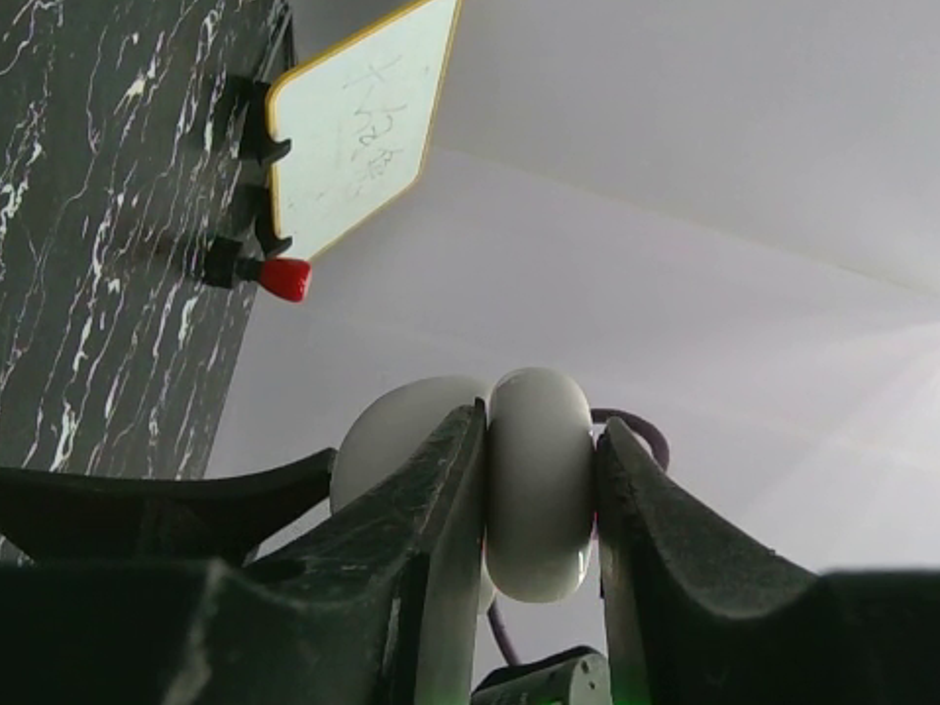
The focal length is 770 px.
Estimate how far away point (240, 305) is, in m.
0.756
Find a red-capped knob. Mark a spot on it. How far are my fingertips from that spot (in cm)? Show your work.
Where the fingertips would meet: pixel (539, 426), depth ≈ 14.9 cm
Red-capped knob: pixel (285, 275), depth ≈ 61.2 cm
Forward = object depth - fingertip depth = 61.2 - 14.9 = 46.3 cm
Right of the fingertips ≈ -20.8 cm
Down from the fingertips ≈ -6.1 cm
Total distance = √(forward² + right² + down²) = √(46.3² + (-20.8)² + (-6.1)²) = 51.1 cm
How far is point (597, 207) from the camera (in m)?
0.981
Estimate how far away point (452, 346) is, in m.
0.898
